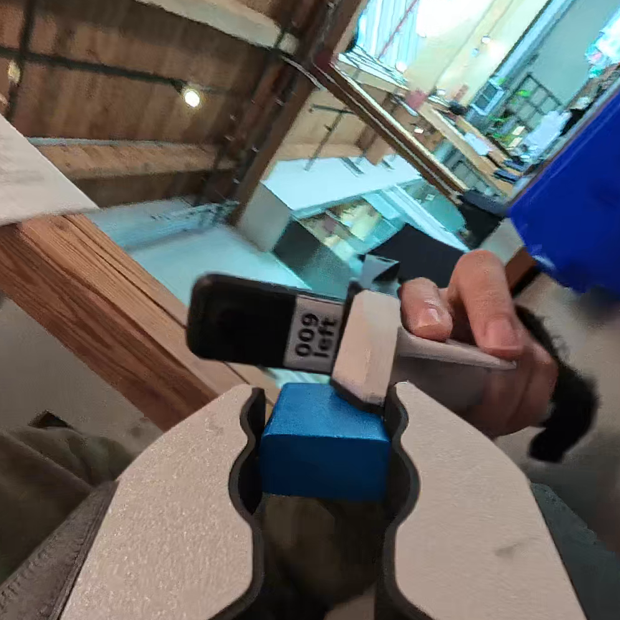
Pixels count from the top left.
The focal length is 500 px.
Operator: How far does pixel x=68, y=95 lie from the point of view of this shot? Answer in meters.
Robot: 3.892m
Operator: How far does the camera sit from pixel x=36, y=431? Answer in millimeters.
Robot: 452mm
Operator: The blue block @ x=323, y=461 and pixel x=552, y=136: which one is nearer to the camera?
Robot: The blue block @ x=323, y=461
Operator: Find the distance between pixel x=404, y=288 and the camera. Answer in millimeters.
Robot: 217mm
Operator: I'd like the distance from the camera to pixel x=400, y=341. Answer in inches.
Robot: 6.2in
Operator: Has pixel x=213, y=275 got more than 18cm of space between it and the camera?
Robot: Yes
